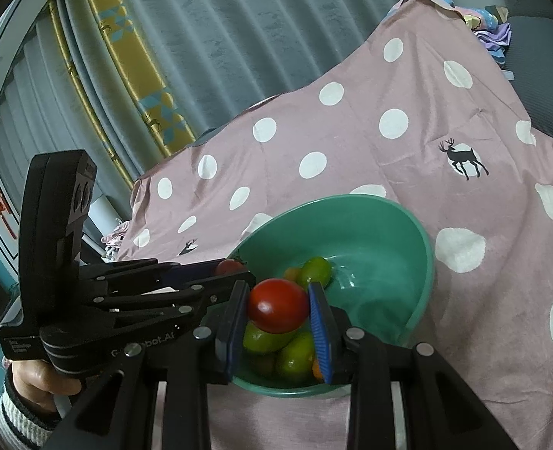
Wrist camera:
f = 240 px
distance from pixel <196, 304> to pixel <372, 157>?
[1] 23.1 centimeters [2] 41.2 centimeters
2
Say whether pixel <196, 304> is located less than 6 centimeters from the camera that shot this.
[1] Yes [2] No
2
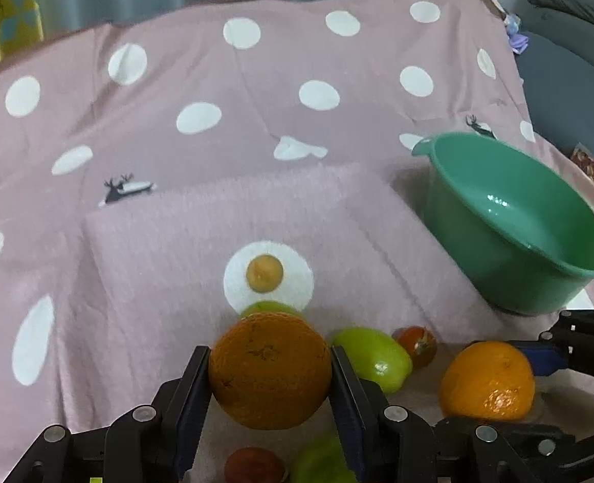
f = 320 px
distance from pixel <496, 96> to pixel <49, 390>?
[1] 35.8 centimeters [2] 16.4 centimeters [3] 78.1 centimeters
3
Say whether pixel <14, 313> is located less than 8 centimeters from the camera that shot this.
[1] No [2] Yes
1
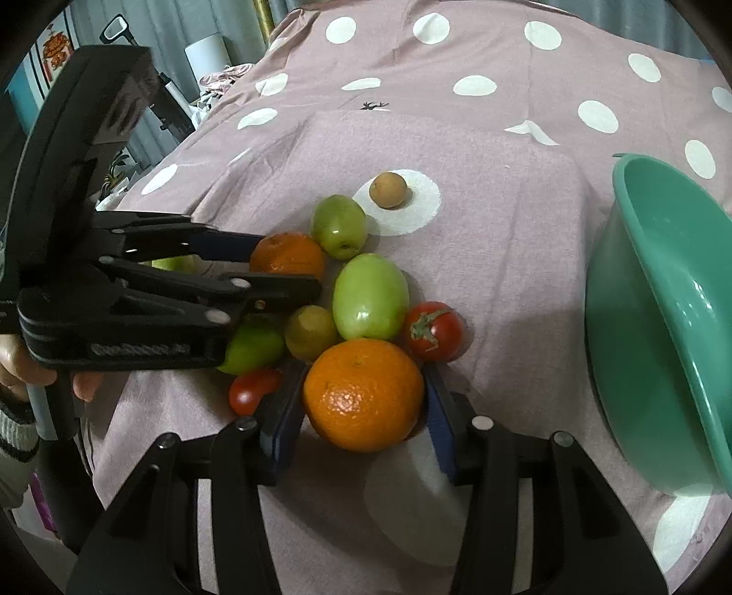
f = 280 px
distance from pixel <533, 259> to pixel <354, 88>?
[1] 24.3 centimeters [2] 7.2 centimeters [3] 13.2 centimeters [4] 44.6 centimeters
4
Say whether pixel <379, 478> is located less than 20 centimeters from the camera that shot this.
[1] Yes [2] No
1
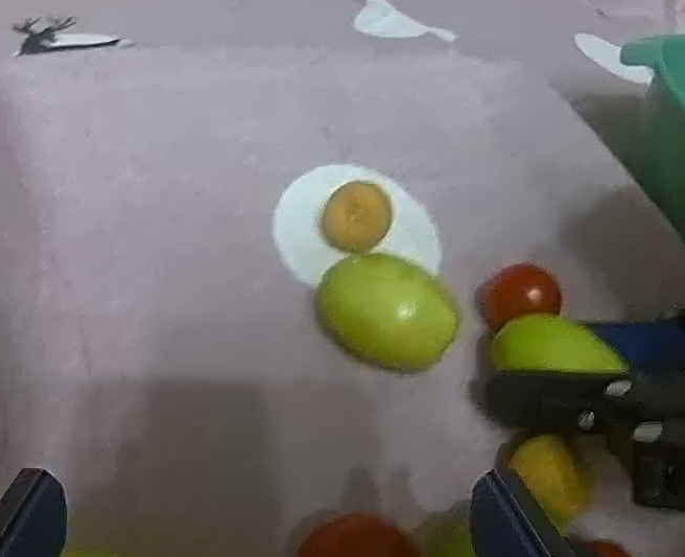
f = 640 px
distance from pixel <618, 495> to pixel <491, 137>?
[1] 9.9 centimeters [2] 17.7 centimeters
2
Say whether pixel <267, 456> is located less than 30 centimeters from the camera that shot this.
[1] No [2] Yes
2
